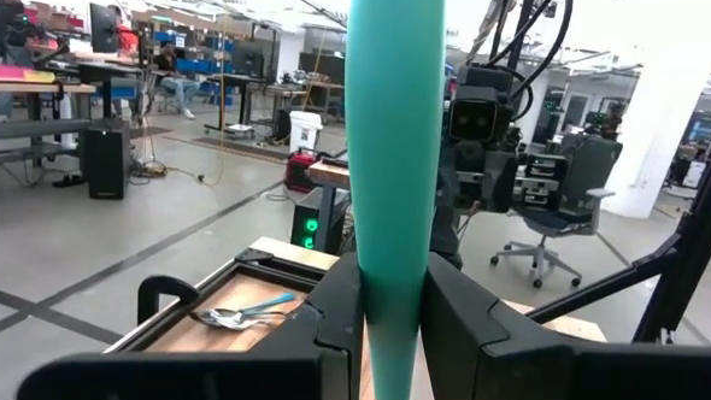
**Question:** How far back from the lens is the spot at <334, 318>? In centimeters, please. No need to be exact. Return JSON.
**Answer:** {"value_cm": 7}

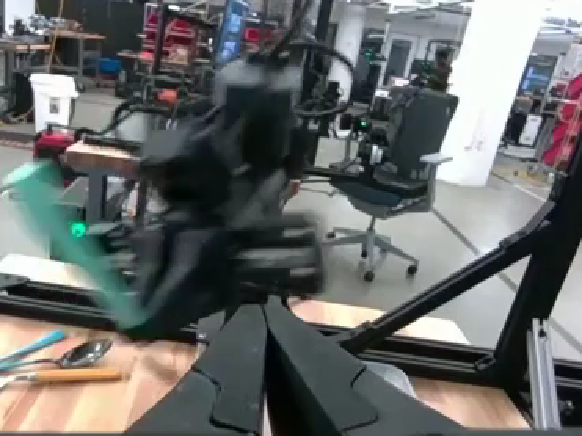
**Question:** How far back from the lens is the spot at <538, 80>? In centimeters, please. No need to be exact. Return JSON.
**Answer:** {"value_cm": 594}

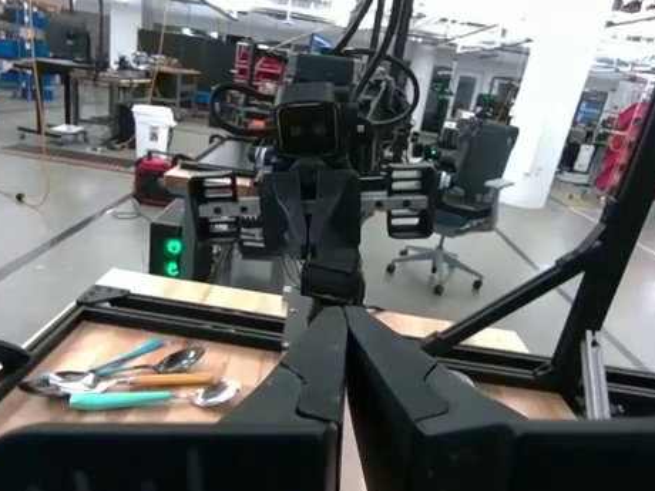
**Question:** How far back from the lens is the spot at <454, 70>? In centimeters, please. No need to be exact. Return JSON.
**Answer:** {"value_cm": 499}

